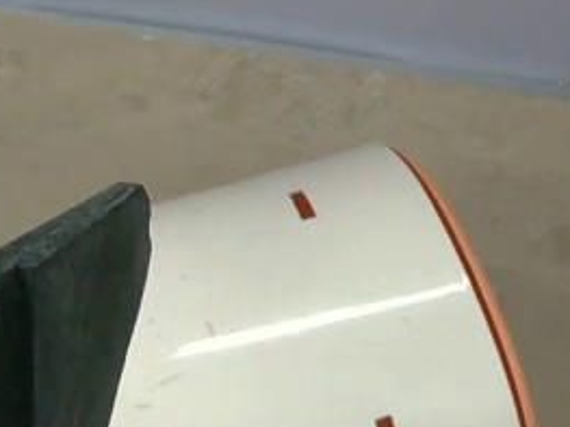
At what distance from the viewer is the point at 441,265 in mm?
376

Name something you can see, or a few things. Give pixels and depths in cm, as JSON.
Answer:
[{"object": "big white cylinder", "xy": [321, 399], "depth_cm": 35.4}]

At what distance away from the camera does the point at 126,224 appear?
0.15 meters

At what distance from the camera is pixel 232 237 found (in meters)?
0.39

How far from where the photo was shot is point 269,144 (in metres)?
0.71

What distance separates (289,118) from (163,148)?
4.16 inches

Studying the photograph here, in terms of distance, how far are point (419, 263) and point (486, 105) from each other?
1.312ft

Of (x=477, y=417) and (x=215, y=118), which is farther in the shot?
(x=215, y=118)

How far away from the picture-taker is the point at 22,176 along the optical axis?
0.68 m

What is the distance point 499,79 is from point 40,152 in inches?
15.59

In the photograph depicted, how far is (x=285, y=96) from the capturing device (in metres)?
0.73

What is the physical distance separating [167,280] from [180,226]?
3.4 cm

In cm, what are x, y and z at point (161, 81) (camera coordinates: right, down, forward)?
(-10.3, -11.2, 72.8)

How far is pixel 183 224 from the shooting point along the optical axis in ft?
1.33

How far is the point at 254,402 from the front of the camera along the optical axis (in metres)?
0.35

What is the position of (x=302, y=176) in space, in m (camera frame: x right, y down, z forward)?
(0.009, -0.019, 0.425)

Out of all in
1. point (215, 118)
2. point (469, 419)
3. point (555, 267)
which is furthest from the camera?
point (215, 118)
